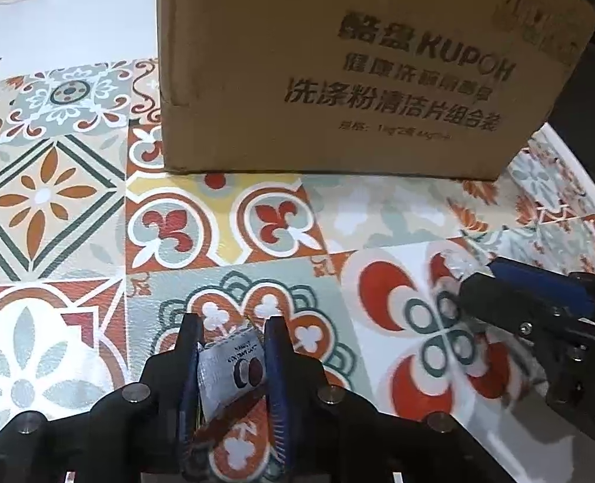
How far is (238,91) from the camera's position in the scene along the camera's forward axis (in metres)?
0.138

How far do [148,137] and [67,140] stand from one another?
0.163 ft

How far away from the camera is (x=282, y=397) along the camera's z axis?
0.081 meters

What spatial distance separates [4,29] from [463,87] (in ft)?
1.422

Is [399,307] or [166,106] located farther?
[399,307]

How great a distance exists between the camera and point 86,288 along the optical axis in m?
0.129

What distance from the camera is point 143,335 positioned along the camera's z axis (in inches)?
4.94

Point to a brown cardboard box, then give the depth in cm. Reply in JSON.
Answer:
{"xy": [356, 42], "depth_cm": 12.8}

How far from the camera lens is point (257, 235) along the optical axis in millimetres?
165

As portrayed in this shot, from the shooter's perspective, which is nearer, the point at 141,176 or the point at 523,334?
the point at 523,334

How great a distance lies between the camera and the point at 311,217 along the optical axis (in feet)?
0.586

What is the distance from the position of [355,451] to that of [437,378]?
98mm

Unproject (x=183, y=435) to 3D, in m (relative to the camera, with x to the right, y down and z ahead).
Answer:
(-0.023, 0.042, 0.068)

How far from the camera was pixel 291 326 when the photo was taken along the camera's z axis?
0.472 feet

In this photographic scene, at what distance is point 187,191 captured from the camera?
16.9 cm

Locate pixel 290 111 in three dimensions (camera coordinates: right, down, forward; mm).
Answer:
(-2, -57, 153)

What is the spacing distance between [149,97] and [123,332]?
0.157 m

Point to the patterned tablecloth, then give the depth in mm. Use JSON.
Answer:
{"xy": [32, 200], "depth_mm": 144}

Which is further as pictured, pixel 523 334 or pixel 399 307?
pixel 399 307
